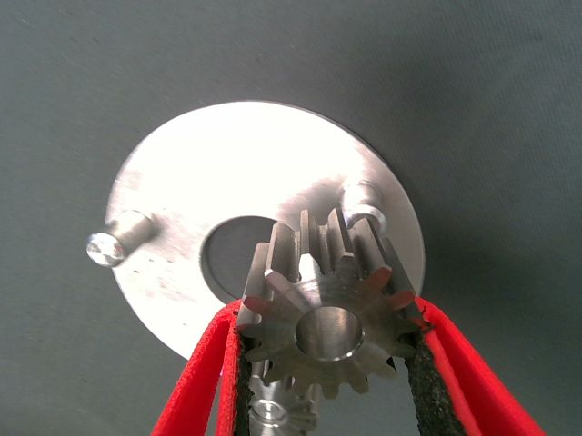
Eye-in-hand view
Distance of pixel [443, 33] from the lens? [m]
From the lens, pixel [443, 33] is about 0.119 m away.
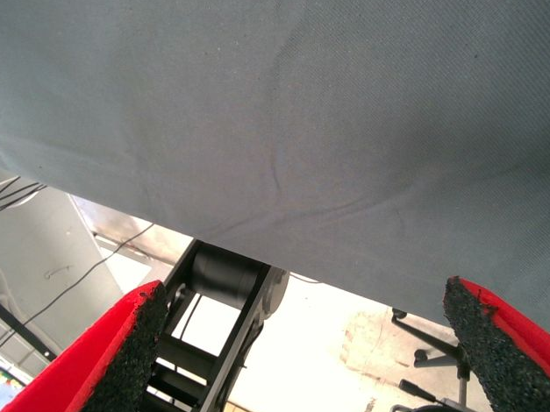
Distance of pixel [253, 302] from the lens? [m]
From the lens, pixel [253, 302] is about 0.553 m away.
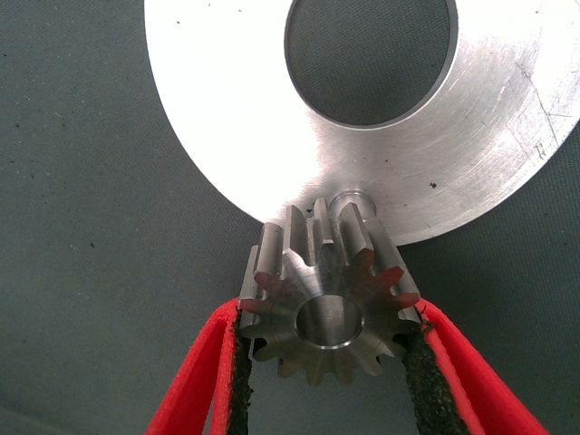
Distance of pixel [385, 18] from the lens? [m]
From the lens, pixel [385, 18] is about 0.111 m away.
